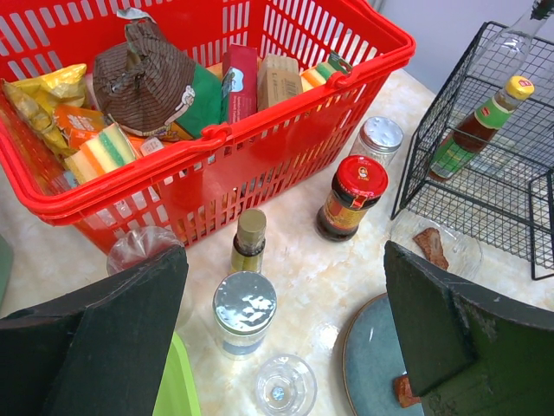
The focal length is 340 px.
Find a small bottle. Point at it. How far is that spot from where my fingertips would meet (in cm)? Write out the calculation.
Where the fingertips would meet: at (283, 252), depth ~ 14.9 cm
Small bottle: at (248, 242), depth ~ 35.9 cm
Ahead = object depth - fingertip depth = 35.9 - 14.9 = 21.0 cm
Right of the fingertips ~ -3.5 cm
Down from the fingertips ~ 1.6 cm
Distance = sqrt(ahead**2 + right**2 + down**2) = sqrt(21.0**2 + (-3.5)**2 + 1.6**2) = 21.3 cm
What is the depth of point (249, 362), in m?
0.414
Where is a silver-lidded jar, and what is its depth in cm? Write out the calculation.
Position in the image: (245, 298)
Opposite edges: (215, 315), (273, 315)
Apparent size = 273 - 215 = 58 px
True size ~ 5.1 cm
Depth = focal length * true size / apparent size = 340 * 5.1 / 58 = 29.9 cm
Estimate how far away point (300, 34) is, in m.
0.537
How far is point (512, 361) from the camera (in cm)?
6.4
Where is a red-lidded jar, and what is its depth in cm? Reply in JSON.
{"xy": [360, 179], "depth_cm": 42.0}
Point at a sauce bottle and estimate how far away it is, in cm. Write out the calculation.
Position in the image: (476, 130)
Opposite edges: (467, 116), (490, 138)
Apparent size = sqrt((490 - 467)**2 + (138 - 116)**2) = 32 px
True size ~ 4.5 cm
Depth = focal length * true size / apparent size = 340 * 4.5 / 32 = 47.8 cm
